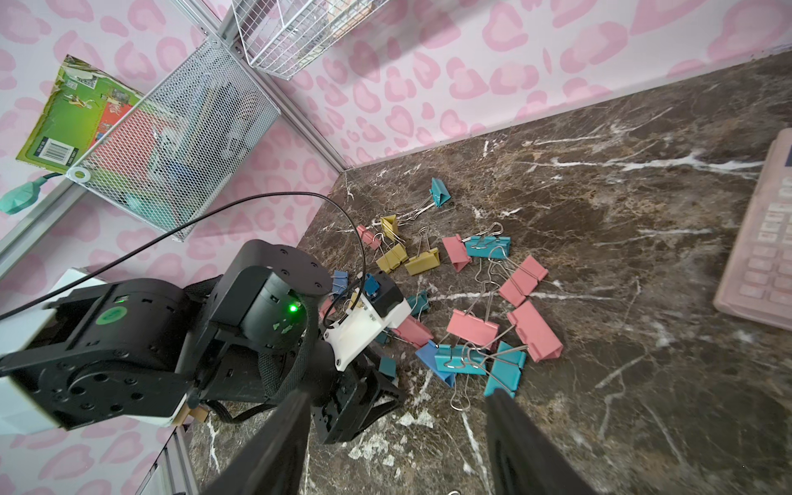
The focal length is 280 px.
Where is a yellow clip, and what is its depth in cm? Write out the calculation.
Pixel: (425, 262)
Endpoints: (406, 268), (439, 255)
Apparent size = sqrt((439 - 406)^2 + (268 - 255)^2) = 35 px
Physical size: about 5.3 cm
Distance = focal length * physical size / apparent size = 280 * 5.3 / 35 = 42.4 cm
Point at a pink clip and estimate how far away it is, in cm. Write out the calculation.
Pixel: (458, 253)
Endpoints: (449, 236), (464, 266)
Apparent size = sqrt((464 - 449)^2 + (266 - 236)^2) = 34 px
Physical size: about 4.9 cm
Distance = focal length * physical size / apparent size = 280 * 4.9 / 34 = 40.4 cm
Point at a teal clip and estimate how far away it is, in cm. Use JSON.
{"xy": [441, 196], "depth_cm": 47.0}
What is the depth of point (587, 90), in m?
0.414
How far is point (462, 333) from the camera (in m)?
0.304
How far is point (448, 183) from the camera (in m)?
0.493
